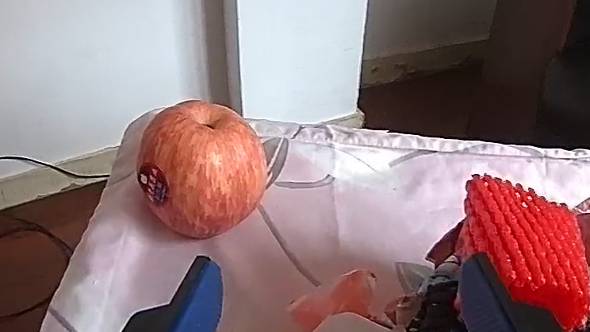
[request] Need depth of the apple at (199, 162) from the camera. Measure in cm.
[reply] 26.7
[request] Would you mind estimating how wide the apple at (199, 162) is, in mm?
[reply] 77
